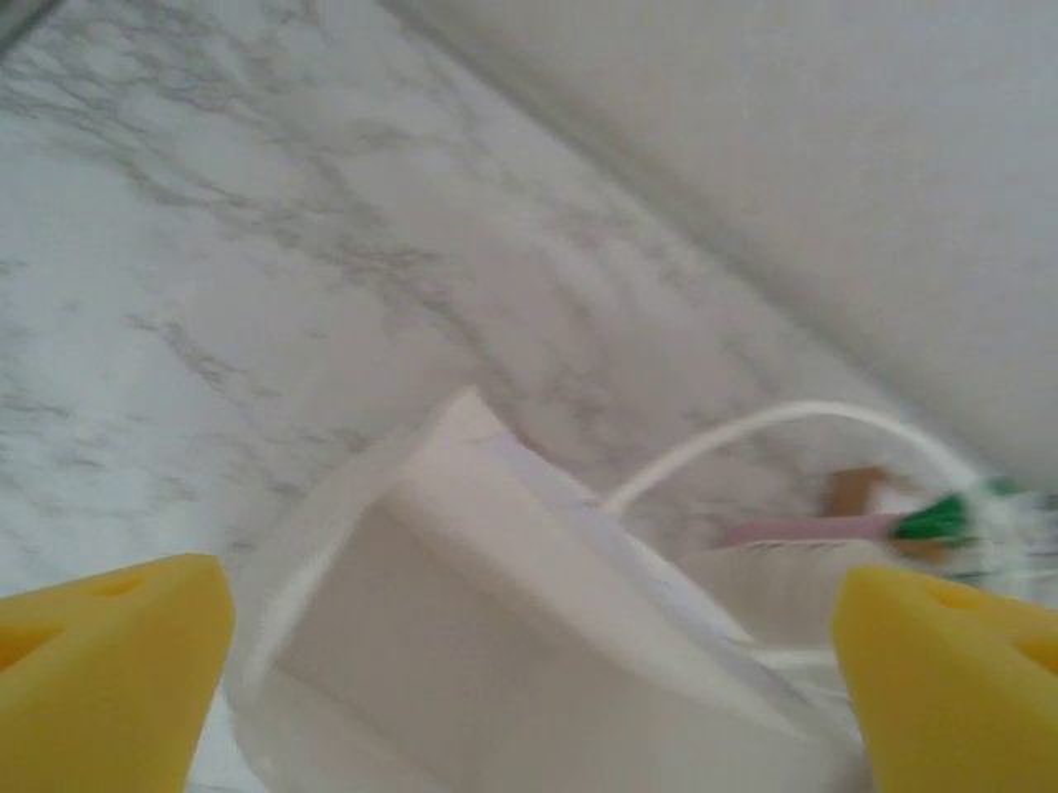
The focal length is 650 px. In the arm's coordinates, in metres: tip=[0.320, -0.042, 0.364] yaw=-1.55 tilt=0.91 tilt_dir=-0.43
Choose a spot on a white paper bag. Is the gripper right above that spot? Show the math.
White paper bag: pixel (498, 610)
Going straight down, the gripper lands at: (251, 576)
Gap right in the image ≈ 0.169 m
Gap up in the image ≈ -0.020 m
Image right, in the arm's axes = (cos(yaw), sin(yaw)) = (cos(-1.55), sin(-1.55)) = (0.021, -1.000)
Image up, in the arm's axes = (-sin(yaw), cos(yaw)) = (1.000, 0.021)
Move = gap right * image right + gap up * image up = 0.169 * (0.021, -1.000) + (-0.020) * (1.000, 0.021) = (-0.016, -0.169) m
Goal = tip + move = (0.320, -0.042) + (-0.016, -0.169) = (0.304, -0.211) m
Distance to move = sqrt((-0.016)^2 + (-0.169)^2) = 0.170 m
Lined up (within 0.02 m)? 0.170 >= 0.02, so no
